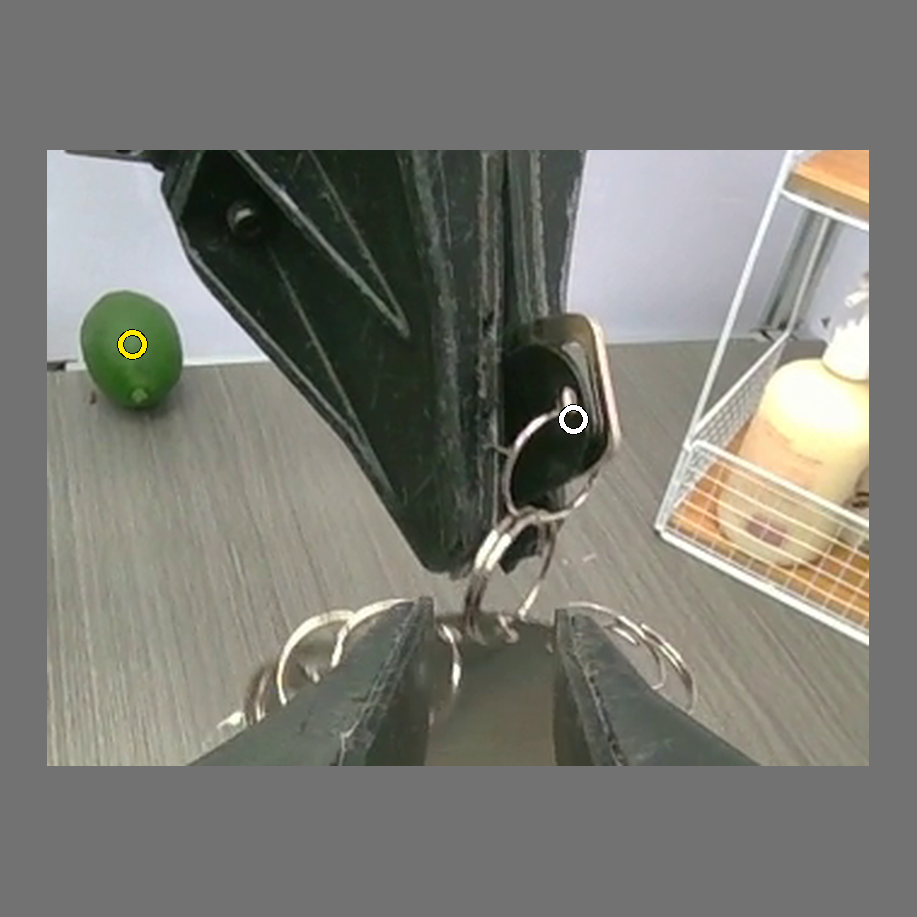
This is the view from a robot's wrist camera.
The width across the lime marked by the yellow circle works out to 6.1 cm.
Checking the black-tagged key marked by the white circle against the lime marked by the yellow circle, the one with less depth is the black-tagged key.
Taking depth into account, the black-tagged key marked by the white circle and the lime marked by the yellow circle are 53.8 cm apart.
